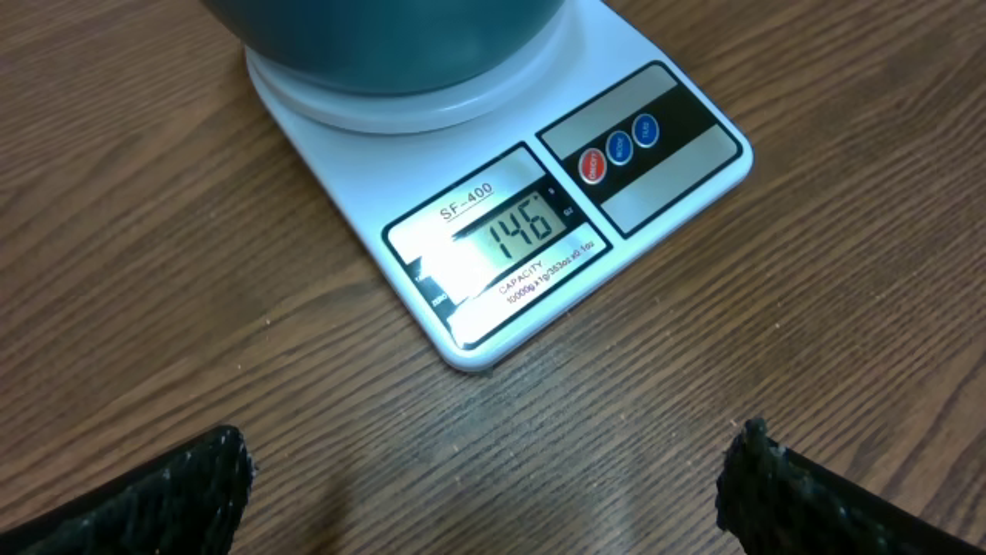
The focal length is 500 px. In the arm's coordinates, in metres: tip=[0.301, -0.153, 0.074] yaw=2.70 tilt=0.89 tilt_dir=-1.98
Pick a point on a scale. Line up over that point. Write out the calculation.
Scale: pixel (509, 232)
Where the gripper would land: (498, 479)
Offset right in the picture: about 0.003 m
Offset up in the picture: about 0.084 m
Picture right, in the arm's axes = (cos(yaw), sin(yaw)) = (cos(2.70), sin(2.70)) = (-0.904, 0.427)
Picture up, in the arm's axes = (-sin(yaw), cos(yaw)) = (-0.427, -0.904)
Move = offset right * picture right + offset up * picture up = 0.003 * (-0.904, 0.427) + 0.084 * (-0.427, -0.904) = (-0.039, -0.075) m
Target = tip + move = (0.301, -0.153) + (-0.039, -0.075) = (0.262, -0.228) m
Length of the move = sqrt((-0.039)^2 + (-0.075)^2) = 0.085 m
Already lined up (within 0.02 m)? 0.085 >= 0.02, so no
